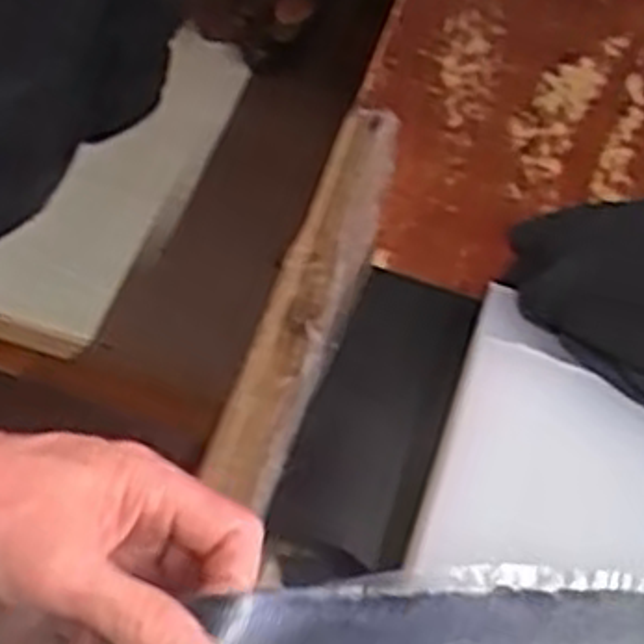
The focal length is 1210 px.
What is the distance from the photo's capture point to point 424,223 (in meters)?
0.73

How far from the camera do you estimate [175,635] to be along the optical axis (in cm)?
38.8

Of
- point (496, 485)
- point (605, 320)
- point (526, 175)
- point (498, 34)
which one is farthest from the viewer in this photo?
point (498, 34)

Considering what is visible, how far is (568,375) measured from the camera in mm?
610

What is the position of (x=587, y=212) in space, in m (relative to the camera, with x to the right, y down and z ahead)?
(0.157, -0.066, 0.736)

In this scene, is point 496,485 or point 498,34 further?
point 498,34

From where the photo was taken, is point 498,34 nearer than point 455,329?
No

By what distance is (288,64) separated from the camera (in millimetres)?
1093

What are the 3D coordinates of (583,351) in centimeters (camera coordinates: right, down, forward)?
(12.8, 1.4, 61.4)

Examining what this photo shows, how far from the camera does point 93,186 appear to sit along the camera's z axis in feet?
3.21

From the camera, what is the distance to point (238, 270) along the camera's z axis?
99.7 centimetres

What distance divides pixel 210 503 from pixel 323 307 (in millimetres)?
238

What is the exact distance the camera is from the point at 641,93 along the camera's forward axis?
866mm

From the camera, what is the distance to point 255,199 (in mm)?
997

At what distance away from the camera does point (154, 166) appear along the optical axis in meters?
1.03

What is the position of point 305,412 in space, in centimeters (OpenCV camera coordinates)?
(-0.9, 4.4, 59.6)

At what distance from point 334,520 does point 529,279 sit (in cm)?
18.5

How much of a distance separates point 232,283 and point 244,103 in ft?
0.61

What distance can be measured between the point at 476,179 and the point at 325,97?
30.7 cm

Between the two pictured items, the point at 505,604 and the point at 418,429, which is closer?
the point at 505,604

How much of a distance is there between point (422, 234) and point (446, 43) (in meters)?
0.20

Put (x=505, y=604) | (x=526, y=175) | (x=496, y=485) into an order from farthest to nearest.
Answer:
(x=526, y=175)
(x=496, y=485)
(x=505, y=604)

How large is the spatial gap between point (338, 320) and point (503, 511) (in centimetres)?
14.3
